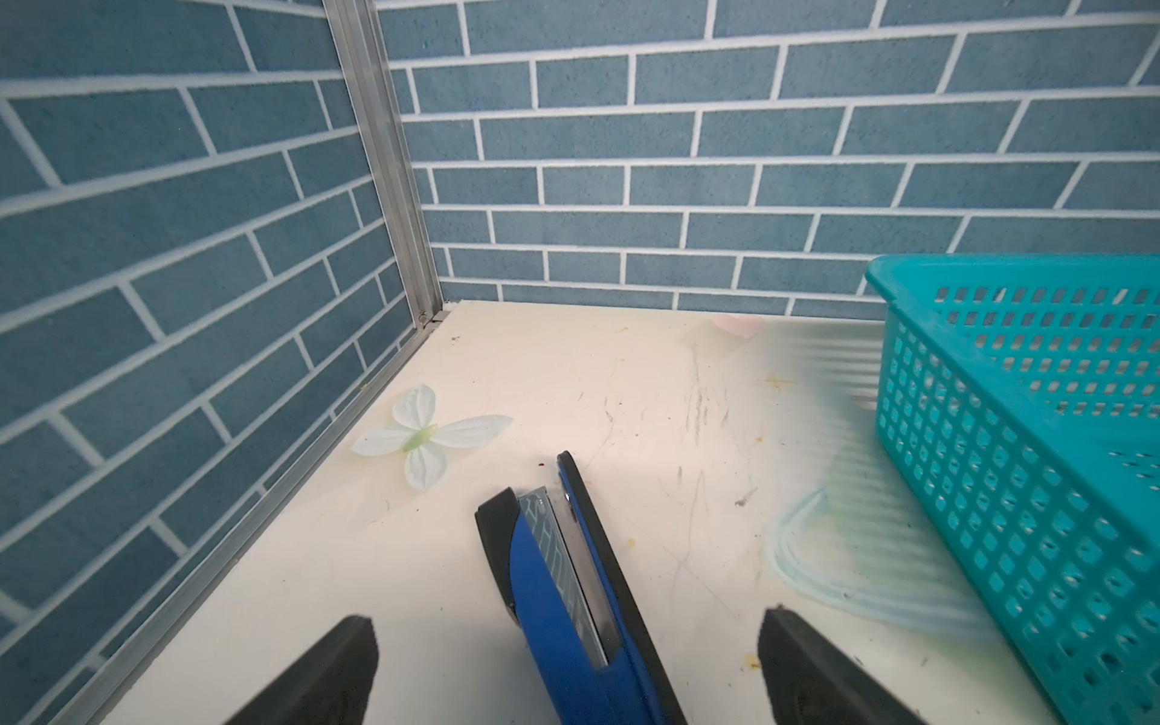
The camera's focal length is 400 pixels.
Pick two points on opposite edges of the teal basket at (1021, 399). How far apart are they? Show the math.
Physical span ≈ 20.3 cm
Opposite edges: (1013, 257), (1013, 645)
Span in pixels = 645 − 257 = 388 px
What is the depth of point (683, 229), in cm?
43.4
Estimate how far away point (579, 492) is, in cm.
21.6
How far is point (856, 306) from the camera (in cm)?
43.6
